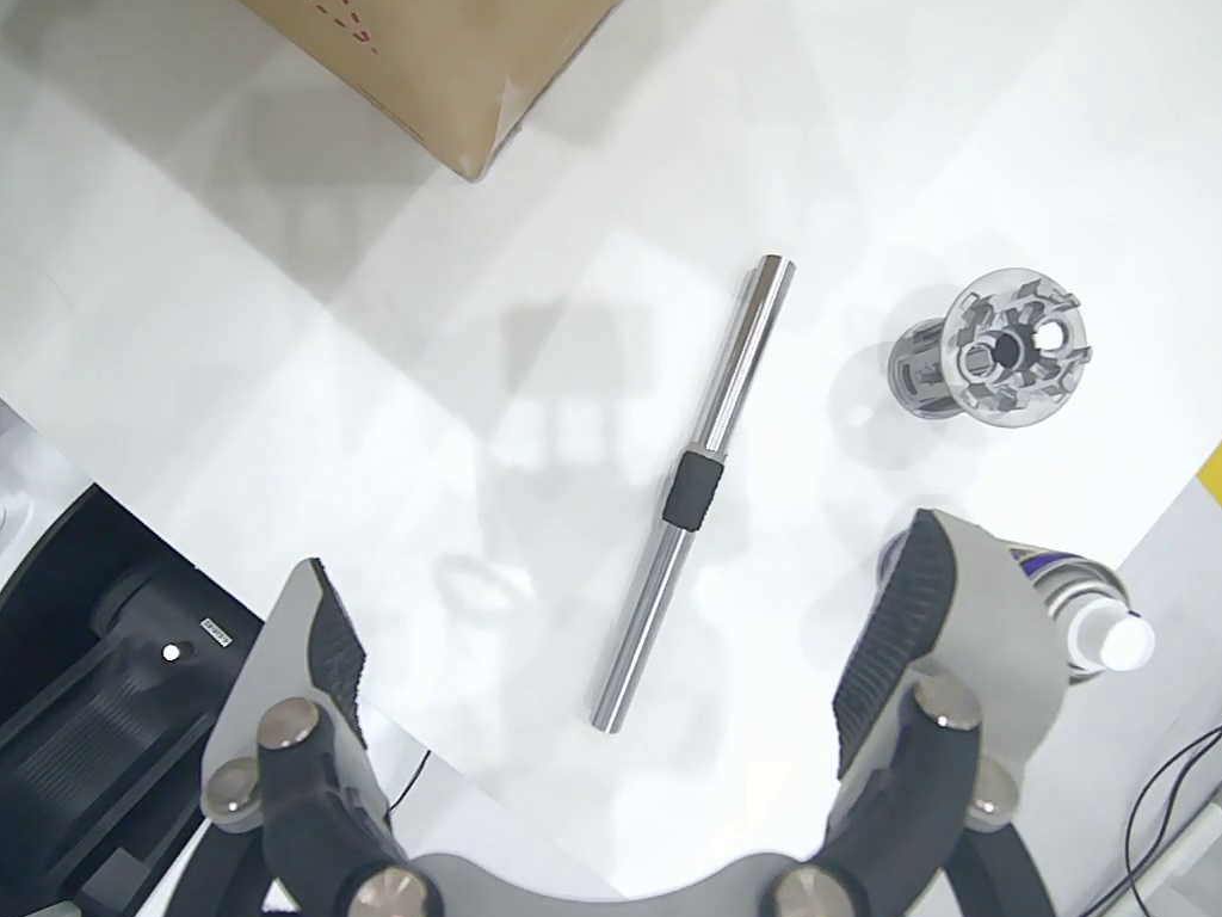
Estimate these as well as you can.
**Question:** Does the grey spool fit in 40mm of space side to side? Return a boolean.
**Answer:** false

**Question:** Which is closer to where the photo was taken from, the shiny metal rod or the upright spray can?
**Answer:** the upright spray can

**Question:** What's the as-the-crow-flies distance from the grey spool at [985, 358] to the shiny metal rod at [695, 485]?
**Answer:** around 123mm

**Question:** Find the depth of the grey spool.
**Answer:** around 210mm

